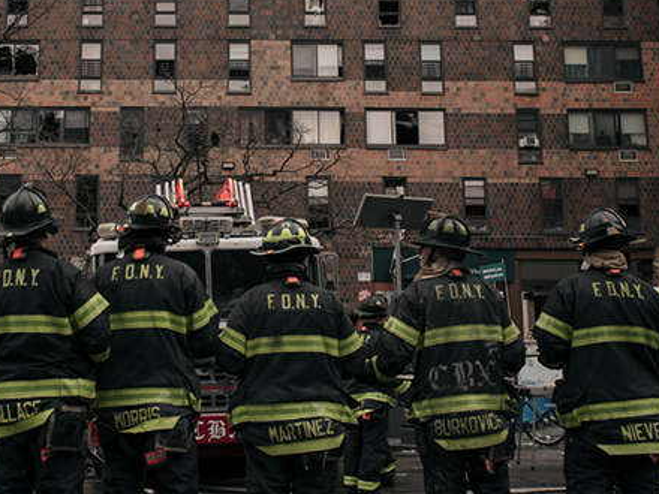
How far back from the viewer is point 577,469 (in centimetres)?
544

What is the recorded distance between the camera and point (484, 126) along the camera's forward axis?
32.4m

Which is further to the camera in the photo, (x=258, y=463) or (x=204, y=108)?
(x=204, y=108)

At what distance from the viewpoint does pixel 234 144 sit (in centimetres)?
3022

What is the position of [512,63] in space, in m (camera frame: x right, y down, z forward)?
(6.43, -6.59, 33.11)

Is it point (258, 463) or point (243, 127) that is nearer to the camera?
point (258, 463)

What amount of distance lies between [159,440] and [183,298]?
2.80 feet

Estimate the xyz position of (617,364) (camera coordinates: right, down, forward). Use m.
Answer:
(1.68, 0.70, 5.51)

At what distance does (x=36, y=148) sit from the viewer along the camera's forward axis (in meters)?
29.1

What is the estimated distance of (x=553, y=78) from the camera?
1310 inches

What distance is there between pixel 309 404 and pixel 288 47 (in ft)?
91.2

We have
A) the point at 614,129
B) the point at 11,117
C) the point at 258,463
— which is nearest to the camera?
the point at 258,463

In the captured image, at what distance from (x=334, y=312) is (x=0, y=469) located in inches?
85.6

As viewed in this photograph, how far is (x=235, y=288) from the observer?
9.40 m

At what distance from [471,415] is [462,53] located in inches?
1142

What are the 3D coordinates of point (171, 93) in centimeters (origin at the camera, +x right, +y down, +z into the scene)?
(-559, -544, 3039)

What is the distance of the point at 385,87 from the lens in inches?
1264

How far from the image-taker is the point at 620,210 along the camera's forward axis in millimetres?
33056

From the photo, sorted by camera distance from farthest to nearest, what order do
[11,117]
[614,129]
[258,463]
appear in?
[614,129] > [11,117] > [258,463]

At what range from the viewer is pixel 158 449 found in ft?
15.4

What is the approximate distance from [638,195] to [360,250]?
1043 cm

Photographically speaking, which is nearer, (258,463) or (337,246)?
(258,463)

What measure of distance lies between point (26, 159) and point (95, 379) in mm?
26166
